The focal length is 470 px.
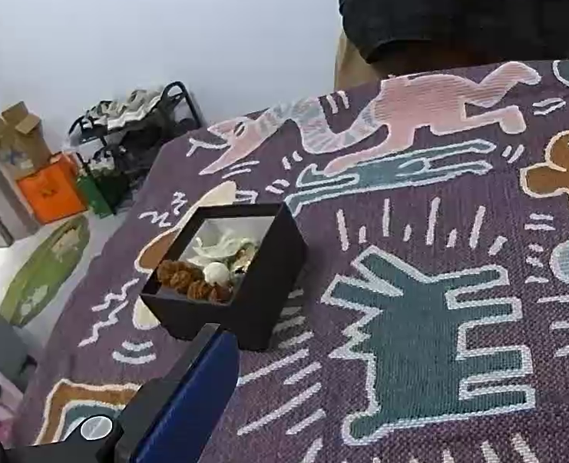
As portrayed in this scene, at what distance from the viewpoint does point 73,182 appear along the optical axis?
2477mm

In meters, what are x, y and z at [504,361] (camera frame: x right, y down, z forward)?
(0.141, 0.089, 0.281)

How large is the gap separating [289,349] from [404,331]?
0.299 ft

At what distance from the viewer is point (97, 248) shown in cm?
220.4

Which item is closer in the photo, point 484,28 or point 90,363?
point 90,363

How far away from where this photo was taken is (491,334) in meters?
0.301

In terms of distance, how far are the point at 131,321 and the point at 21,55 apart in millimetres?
2341

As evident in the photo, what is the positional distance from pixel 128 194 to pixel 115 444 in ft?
7.937

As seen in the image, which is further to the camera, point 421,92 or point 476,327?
point 421,92

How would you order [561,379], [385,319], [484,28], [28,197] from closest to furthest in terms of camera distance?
[561,379] < [385,319] < [484,28] < [28,197]

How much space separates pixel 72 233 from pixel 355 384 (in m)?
2.456

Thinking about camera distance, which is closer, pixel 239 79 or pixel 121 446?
pixel 121 446

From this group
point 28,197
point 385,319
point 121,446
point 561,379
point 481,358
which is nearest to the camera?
point 121,446

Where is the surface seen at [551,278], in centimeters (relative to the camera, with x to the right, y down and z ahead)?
(19.6, 3.8, 31.1)

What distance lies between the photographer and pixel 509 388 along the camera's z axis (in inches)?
10.41

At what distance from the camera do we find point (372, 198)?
468 mm

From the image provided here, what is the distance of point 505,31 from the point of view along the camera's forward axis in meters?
0.631

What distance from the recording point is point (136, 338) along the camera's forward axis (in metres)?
0.448

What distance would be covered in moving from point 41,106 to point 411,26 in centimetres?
231.9

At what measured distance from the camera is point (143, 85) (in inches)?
82.84

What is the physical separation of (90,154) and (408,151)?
2.111 metres

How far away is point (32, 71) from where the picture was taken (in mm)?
2195

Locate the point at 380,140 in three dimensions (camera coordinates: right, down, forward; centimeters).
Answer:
(11.2, -10.8, 54.6)
